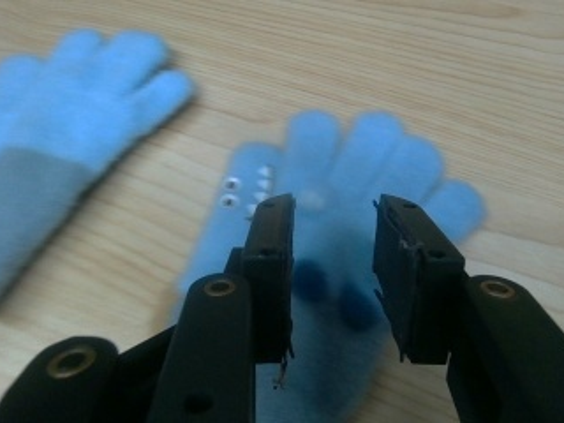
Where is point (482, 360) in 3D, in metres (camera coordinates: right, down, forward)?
(0.031, 0.023, 0.059)

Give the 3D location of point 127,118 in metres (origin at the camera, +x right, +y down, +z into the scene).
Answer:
(-0.059, -0.036, 0.150)

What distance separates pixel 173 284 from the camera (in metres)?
0.134

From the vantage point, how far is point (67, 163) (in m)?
0.140

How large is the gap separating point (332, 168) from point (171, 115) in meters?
0.074

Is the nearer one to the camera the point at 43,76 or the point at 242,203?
the point at 242,203

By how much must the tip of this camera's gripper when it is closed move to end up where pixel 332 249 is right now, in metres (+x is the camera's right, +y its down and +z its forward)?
(0.002, 0.005, 0.006)

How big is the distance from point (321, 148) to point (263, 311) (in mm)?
81

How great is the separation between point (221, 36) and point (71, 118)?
75mm

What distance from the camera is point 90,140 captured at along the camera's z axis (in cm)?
14.5

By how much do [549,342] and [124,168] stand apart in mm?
146

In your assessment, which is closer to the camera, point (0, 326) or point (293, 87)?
point (0, 326)

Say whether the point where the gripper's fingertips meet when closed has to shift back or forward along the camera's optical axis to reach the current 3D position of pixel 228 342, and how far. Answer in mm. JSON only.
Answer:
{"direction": "back", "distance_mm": 55}

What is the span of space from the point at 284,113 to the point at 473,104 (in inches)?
3.04

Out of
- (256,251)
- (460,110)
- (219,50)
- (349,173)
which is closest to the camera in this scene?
(256,251)

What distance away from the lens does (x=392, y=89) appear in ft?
0.521

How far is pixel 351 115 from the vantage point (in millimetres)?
155

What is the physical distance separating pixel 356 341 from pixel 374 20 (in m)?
0.142

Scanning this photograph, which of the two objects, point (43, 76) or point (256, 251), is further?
point (43, 76)

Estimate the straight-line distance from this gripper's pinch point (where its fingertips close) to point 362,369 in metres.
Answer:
0.045

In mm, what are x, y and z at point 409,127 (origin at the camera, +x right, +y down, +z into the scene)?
(51, -34, 151)

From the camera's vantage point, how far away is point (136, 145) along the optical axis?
157 millimetres

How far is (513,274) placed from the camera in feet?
0.413

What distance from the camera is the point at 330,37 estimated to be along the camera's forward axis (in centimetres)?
17.2

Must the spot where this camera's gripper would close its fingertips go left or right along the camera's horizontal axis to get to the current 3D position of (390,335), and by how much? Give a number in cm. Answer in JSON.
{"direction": "right", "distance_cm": 2.1}

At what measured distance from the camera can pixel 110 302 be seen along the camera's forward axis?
0.437ft

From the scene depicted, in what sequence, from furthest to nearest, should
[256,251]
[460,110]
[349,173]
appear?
1. [460,110]
2. [349,173]
3. [256,251]
